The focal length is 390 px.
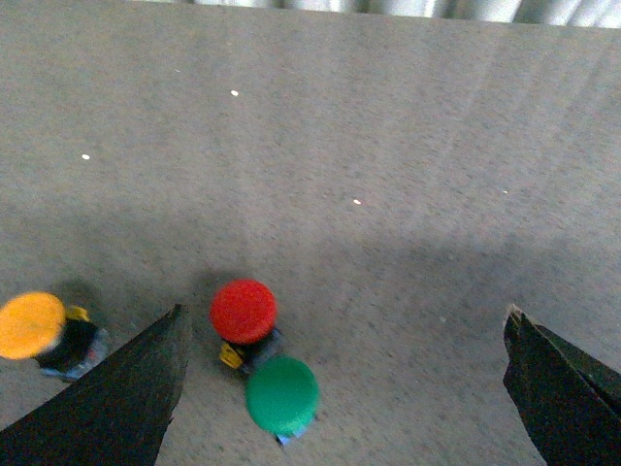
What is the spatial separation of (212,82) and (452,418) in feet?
1.346

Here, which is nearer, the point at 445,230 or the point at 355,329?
the point at 355,329

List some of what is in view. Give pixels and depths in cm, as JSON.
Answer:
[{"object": "yellow button", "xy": [34, 330], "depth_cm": 20.7}]

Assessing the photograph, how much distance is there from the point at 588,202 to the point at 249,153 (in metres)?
0.330

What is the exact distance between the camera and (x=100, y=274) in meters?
0.304

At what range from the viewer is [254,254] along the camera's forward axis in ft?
1.044

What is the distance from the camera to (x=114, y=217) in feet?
1.093

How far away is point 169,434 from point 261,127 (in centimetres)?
29.2

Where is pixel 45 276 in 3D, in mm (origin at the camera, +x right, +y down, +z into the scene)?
(-208, 29, 301)

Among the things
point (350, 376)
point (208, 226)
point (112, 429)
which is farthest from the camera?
point (208, 226)

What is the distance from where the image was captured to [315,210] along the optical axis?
34.6 cm

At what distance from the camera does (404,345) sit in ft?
0.916

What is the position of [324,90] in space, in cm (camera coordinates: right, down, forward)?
(1.7, -17.0, 44.5)

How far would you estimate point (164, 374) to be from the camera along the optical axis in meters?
0.085

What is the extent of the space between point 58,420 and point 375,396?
0.226 metres

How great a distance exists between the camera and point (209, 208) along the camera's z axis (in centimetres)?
34.3

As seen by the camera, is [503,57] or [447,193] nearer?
[447,193]

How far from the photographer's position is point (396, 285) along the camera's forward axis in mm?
308
